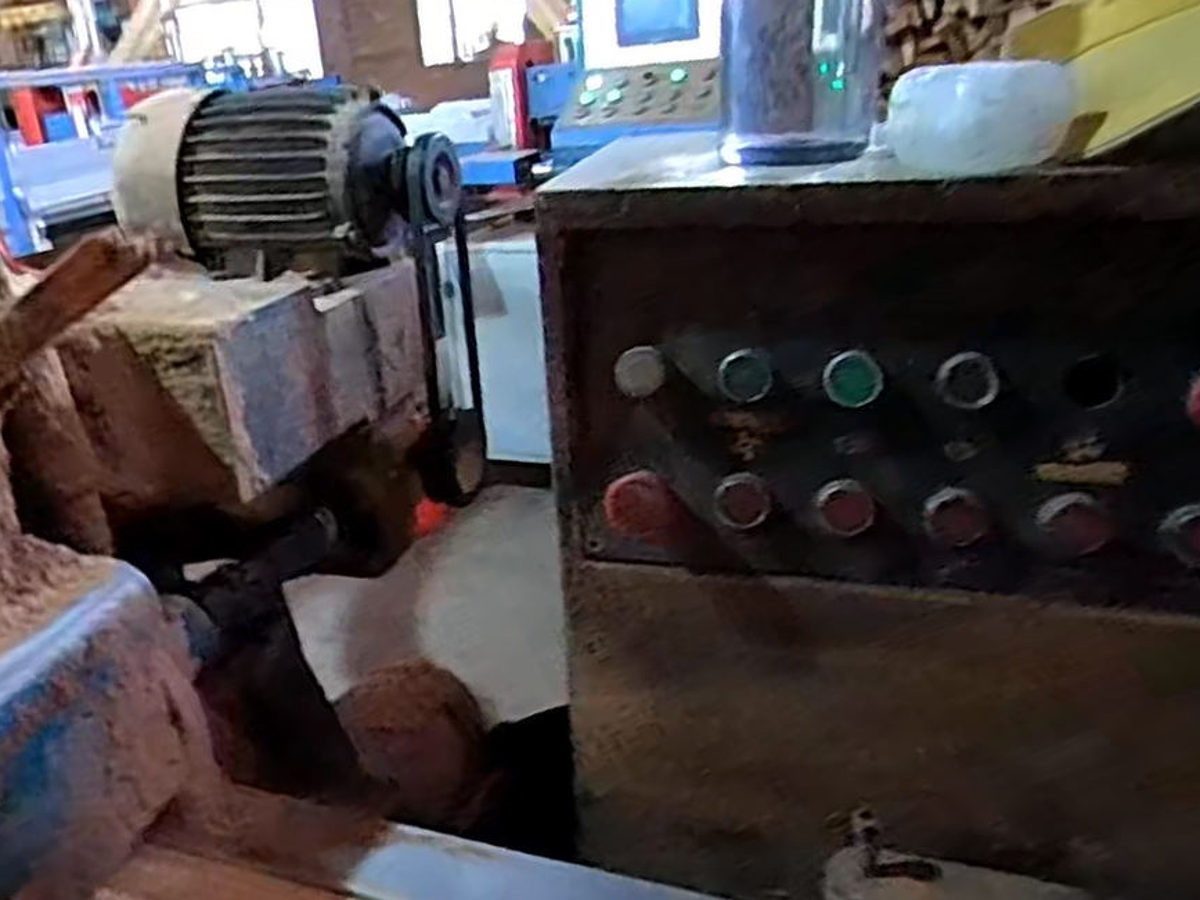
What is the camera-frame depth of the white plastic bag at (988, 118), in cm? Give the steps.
Edges: (883, 122), (1075, 117)
Actual span across the view ≈ 9.1 cm
Span in pixels = √((1075 - 883)² + (122 - 117)²) = 192 px
Focal length ≈ 990 px
Depth = focal length · actual span / span in pixels = 990 · 9.1 / 192 = 46.9 cm
